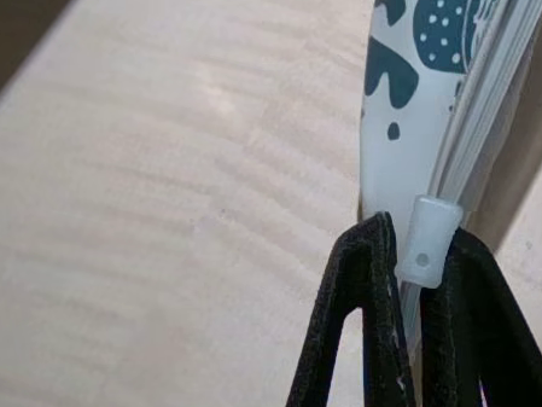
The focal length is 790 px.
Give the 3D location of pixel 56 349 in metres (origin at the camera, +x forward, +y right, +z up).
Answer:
(0.222, -0.060, -0.041)

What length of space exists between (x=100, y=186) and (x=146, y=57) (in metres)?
0.051

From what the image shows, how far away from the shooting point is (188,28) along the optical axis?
0.275 meters

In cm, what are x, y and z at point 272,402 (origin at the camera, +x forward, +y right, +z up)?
(21.0, 0.0, -5.4)

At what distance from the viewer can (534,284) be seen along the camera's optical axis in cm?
21.8

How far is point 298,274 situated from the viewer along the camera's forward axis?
0.227m

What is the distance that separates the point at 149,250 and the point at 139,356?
0.108 feet

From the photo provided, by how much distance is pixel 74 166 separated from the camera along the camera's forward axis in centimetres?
25.2

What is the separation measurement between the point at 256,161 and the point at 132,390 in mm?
79

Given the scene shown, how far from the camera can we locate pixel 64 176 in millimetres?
250

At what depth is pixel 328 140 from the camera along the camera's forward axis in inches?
9.76

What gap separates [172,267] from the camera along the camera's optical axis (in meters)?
0.231

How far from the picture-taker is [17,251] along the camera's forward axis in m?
0.239

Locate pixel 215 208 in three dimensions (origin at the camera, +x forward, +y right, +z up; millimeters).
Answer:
(239, -17, -2)

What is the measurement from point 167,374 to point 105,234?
0.049 metres

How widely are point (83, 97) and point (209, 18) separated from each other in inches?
1.99

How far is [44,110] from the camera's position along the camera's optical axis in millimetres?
264

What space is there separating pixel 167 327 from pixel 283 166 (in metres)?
0.061
